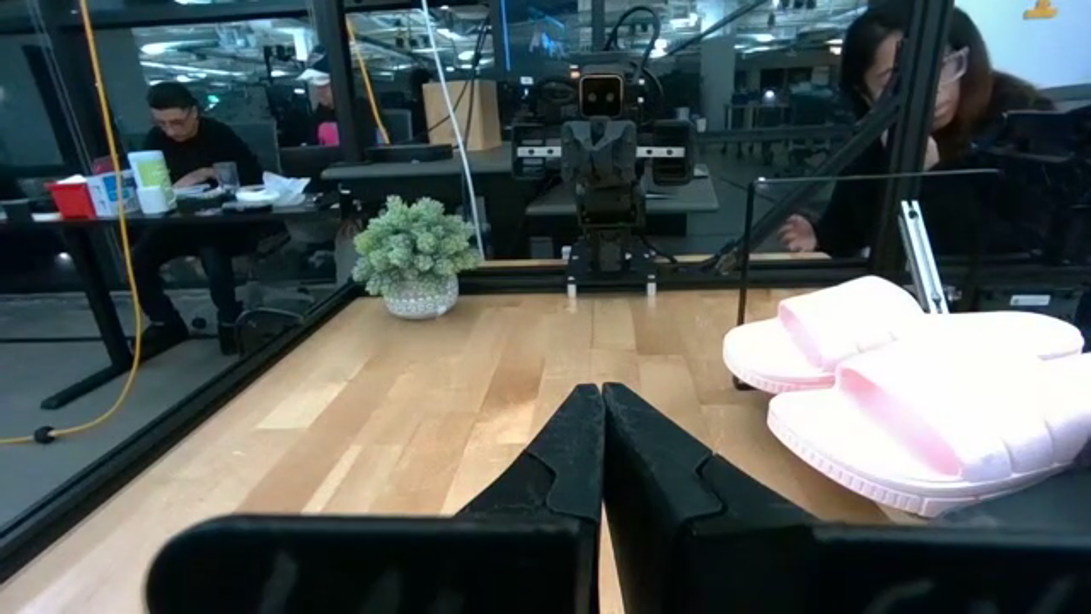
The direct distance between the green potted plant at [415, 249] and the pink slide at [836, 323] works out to 17.3 inches.
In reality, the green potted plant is 5.1 inches wide.
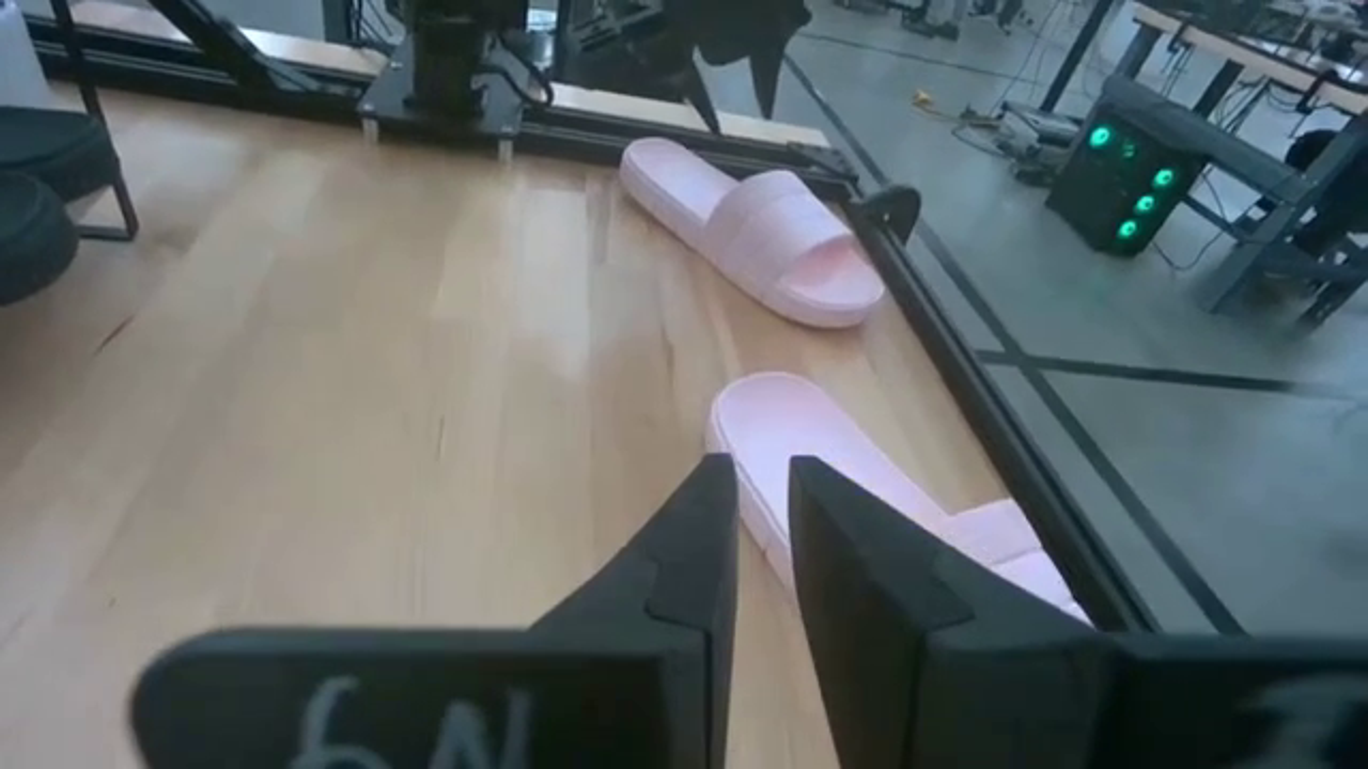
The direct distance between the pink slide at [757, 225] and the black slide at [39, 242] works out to 15.0 inches.
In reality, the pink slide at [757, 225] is 3.5 inches wide.
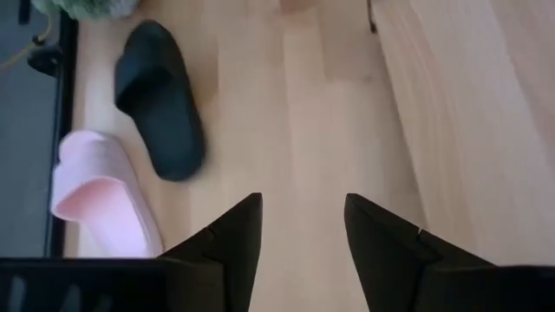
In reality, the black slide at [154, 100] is 3.8 inches wide.
